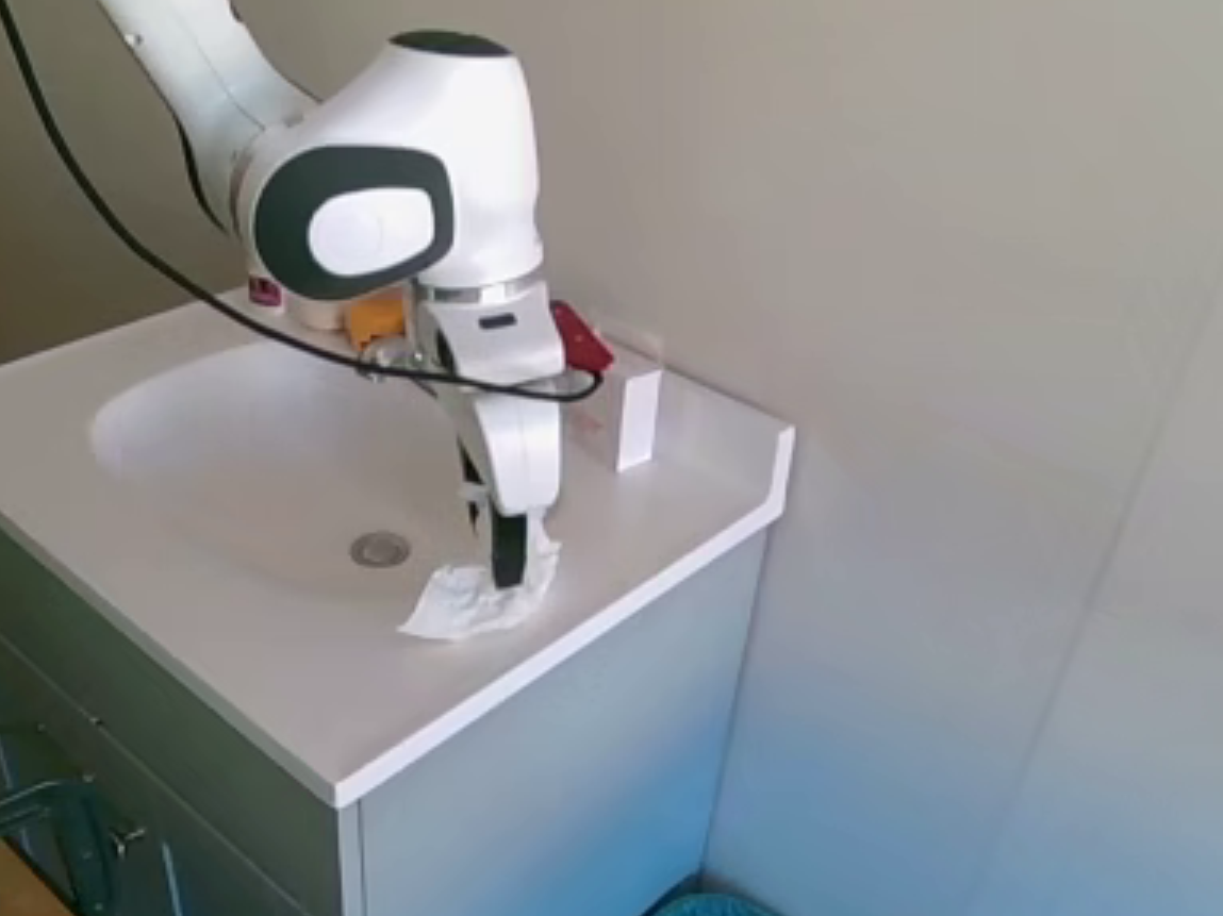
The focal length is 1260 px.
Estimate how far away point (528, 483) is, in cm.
73.6
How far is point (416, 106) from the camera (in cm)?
66.6
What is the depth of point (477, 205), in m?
0.699
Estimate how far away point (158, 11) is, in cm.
68.0
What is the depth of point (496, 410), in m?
0.715
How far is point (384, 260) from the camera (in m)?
0.677
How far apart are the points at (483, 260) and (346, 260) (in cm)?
8.9
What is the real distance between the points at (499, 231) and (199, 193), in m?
0.189
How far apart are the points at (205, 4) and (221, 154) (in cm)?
7.9
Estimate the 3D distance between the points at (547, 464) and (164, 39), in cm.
31.6
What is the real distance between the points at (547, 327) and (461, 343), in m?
0.051
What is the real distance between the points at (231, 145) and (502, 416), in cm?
21.4
